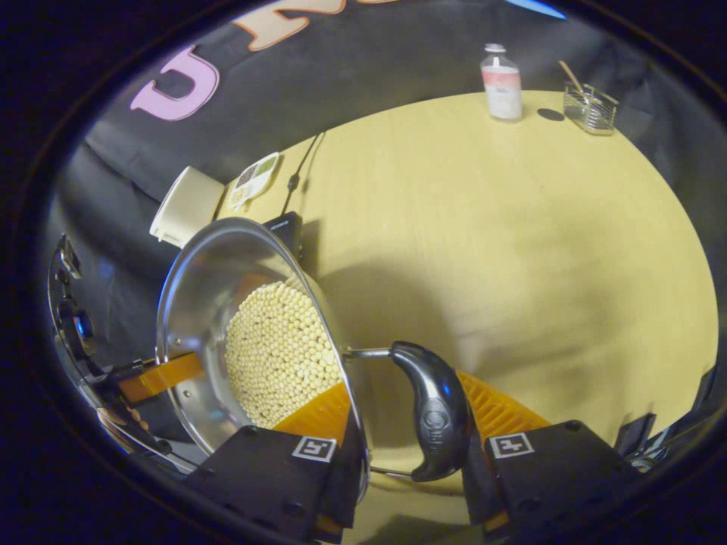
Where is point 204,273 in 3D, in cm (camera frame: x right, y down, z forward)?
(-17.8, 0.0, 22.9)

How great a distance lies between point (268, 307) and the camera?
23.1cm

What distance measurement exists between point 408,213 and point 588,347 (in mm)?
299

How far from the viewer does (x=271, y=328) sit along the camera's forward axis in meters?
0.223

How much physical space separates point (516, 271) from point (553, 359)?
120mm

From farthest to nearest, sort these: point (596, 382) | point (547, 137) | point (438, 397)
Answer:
1. point (547, 137)
2. point (596, 382)
3. point (438, 397)

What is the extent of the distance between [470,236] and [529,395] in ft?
0.725

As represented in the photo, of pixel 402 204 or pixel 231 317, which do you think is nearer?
pixel 231 317

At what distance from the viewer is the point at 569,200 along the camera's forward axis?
0.717 ft

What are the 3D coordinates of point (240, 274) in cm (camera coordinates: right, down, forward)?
(-13.0, 0.1, 23.3)

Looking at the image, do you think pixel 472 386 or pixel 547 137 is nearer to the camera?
pixel 472 386

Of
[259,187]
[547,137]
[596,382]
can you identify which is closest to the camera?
[596,382]

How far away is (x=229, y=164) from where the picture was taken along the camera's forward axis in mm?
554

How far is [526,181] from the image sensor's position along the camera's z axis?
256 millimetres

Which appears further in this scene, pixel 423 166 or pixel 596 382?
pixel 423 166

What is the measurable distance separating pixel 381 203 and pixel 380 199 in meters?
0.011

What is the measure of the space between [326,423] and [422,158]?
0.403 meters

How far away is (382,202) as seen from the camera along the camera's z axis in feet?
1.149

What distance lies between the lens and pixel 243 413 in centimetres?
21.4

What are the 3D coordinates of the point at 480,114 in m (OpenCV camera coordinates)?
(0.206, -0.353, 0.335)

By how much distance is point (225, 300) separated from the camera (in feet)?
0.823

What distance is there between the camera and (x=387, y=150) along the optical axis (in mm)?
393

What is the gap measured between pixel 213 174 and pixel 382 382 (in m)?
0.747
